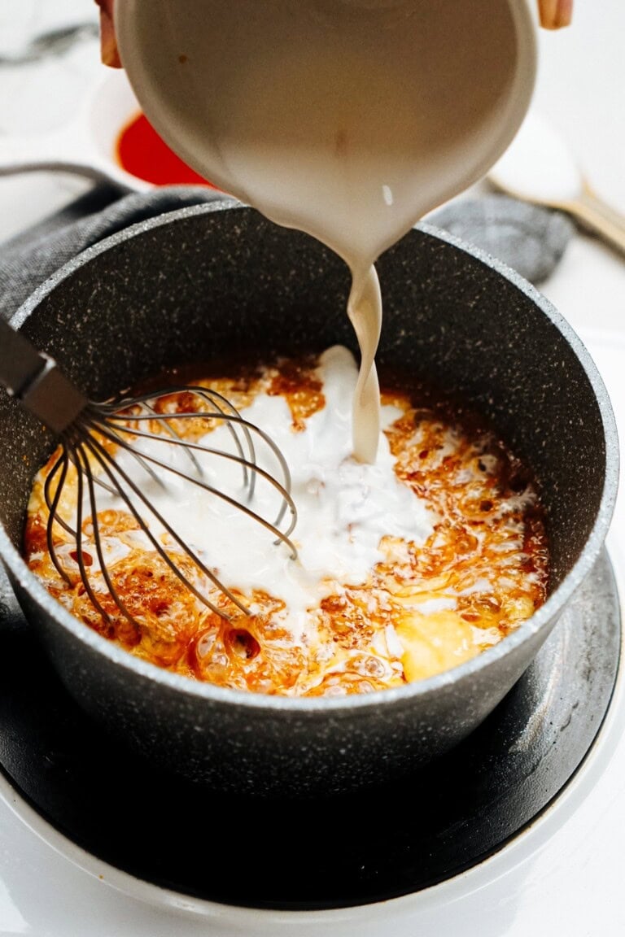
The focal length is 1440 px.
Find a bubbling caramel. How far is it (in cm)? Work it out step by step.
Location: (354, 542)
Edges: (50, 591), (542, 512)
Size in pixels = √((542 - 50)² + (591 - 512)²) = 498 px
True size ≈ 15.5 cm
Distance from the camera = focal length · true size / size in pixels = 1440 · 15.5 / 498 = 44.8 cm
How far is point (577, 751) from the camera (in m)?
0.415
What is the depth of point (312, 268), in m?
0.493
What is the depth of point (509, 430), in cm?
48.9
